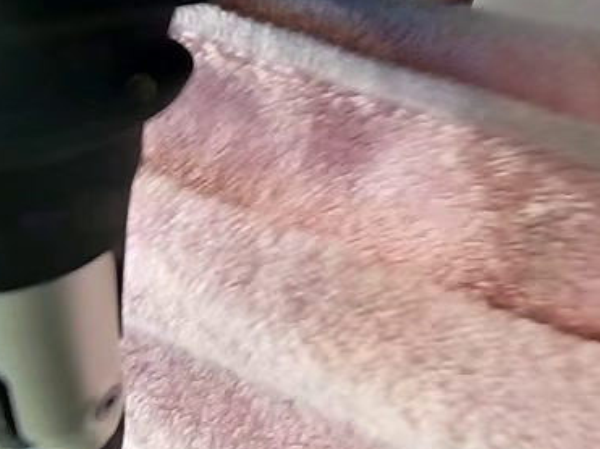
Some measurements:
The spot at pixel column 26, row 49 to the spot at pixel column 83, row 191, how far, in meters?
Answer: approx 0.018 meters
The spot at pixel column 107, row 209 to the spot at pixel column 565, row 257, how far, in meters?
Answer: approx 0.092 meters
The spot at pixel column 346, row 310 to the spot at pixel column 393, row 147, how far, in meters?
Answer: approx 0.039 meters
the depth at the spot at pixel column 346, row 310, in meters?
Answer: I'd say 0.119 meters.
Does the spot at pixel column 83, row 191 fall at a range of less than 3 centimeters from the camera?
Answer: nope
